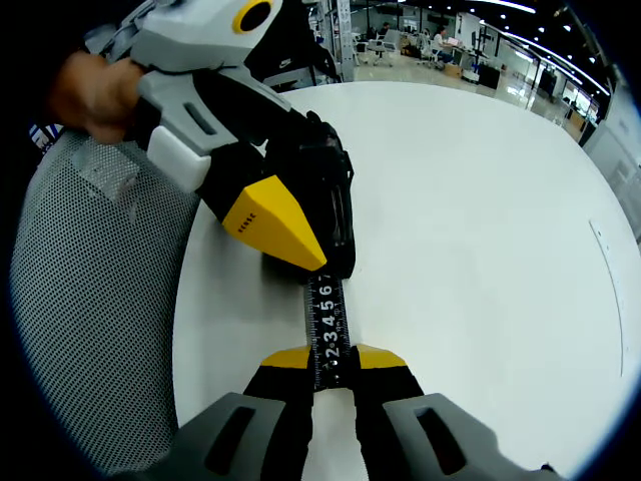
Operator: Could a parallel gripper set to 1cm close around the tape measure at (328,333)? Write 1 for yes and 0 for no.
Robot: 0
